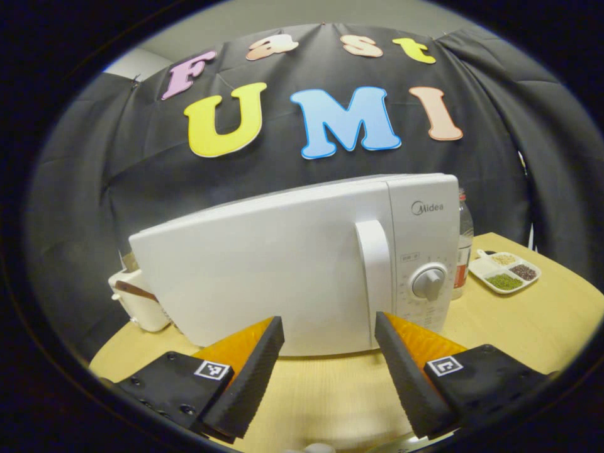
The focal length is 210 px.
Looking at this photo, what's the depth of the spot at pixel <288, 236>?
About 186 mm
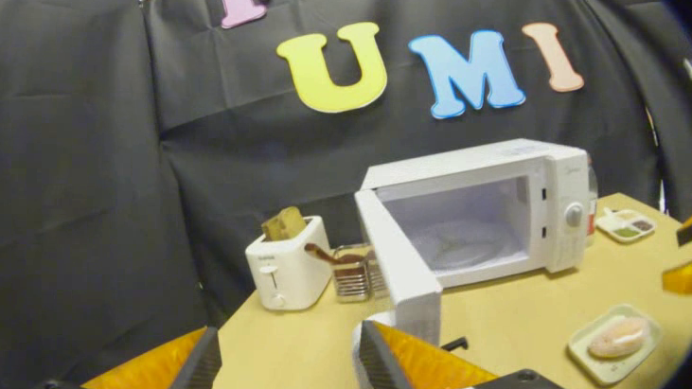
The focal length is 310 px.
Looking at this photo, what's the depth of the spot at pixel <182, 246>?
About 899 mm
